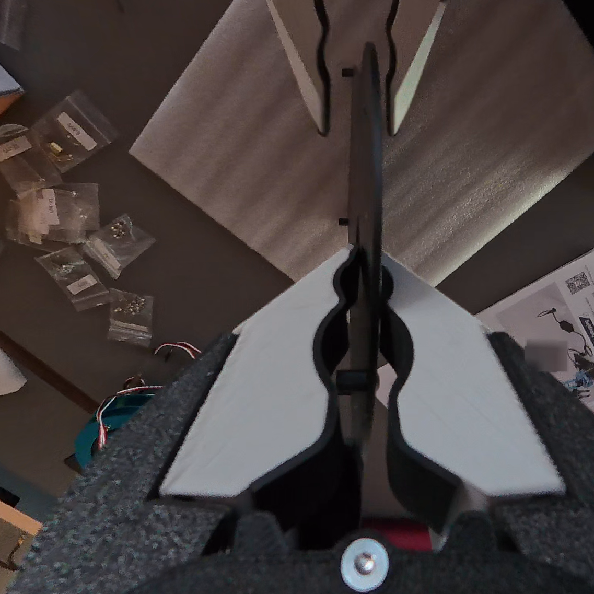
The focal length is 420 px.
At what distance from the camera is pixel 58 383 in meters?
0.525

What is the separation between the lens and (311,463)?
0.069 metres

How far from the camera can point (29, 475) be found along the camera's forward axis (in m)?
0.616

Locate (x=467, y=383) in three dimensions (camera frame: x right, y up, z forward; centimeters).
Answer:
(3.4, -1.7, 7.7)

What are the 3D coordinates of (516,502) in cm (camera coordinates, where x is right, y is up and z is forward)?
(3.3, -3.1, 5.8)

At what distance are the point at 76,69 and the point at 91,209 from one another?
0.109m

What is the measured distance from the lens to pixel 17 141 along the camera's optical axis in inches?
15.08

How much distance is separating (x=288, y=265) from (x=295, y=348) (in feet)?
1.054

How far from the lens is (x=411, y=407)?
0.075 metres

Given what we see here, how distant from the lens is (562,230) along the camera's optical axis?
1.183 feet

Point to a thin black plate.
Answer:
(367, 170)

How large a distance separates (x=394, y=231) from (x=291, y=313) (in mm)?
300

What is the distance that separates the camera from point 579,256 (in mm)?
371

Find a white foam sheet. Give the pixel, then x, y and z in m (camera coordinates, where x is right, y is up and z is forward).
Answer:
[249,144], at (-0.033, 0.126, 0.358)

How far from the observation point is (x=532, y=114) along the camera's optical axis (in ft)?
1.022
